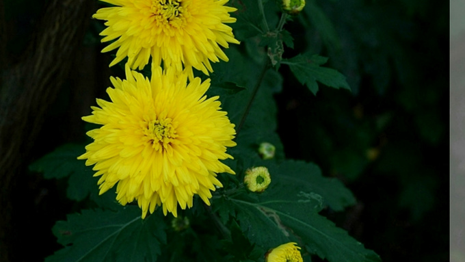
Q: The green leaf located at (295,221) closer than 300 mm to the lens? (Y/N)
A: N
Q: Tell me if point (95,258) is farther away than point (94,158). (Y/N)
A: Y
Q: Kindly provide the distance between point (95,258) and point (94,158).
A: 95 mm
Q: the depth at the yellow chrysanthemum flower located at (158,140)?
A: 415 mm
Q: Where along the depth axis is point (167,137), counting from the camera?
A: 417 mm
